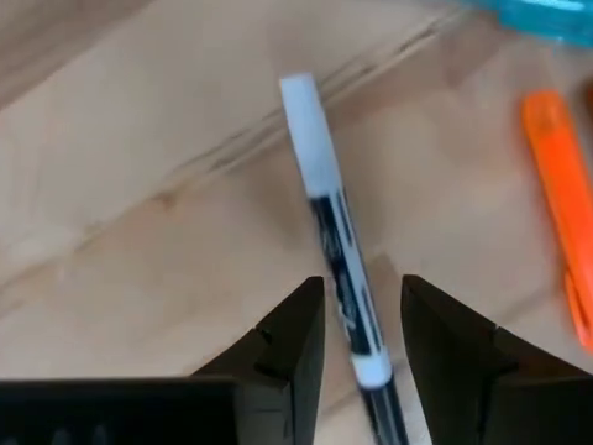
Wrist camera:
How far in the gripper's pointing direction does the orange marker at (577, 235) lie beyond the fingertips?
About 0.7 centimetres.

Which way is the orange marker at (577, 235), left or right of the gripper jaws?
Right.

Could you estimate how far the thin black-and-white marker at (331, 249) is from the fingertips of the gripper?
About 1.4 centimetres.

